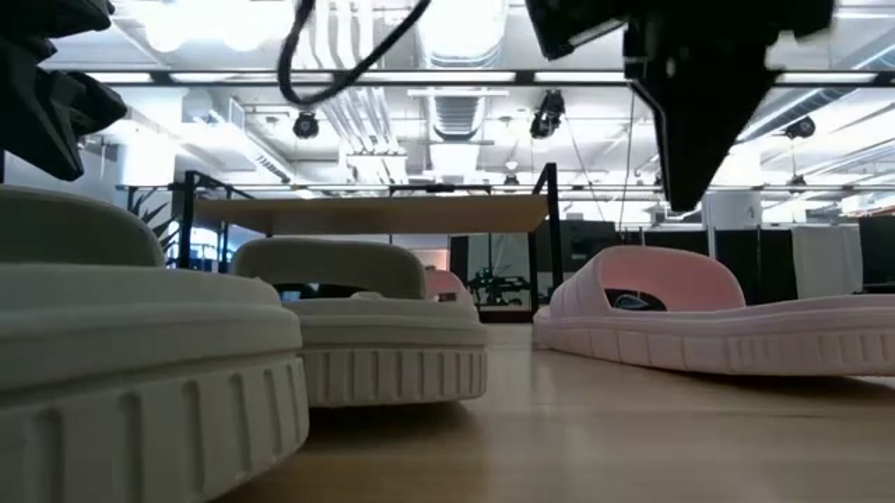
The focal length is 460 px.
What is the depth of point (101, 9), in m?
0.31
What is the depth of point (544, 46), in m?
0.24
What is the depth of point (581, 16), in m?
0.23
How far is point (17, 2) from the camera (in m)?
0.28
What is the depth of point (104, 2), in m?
0.32
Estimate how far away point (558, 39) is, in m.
0.23
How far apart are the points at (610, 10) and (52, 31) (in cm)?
36.2
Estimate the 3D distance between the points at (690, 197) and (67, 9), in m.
0.40
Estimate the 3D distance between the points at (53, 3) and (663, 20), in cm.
36.0
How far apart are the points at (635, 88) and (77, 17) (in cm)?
36.8
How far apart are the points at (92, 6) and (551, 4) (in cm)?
30.0
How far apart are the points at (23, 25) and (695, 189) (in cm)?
42.7
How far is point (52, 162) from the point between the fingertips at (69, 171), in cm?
0.9
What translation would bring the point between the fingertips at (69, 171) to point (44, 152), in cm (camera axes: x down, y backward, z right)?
-1.0, 0.9, -0.8
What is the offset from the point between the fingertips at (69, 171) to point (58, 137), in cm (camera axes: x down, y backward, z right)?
-2.0, 0.3, -0.4
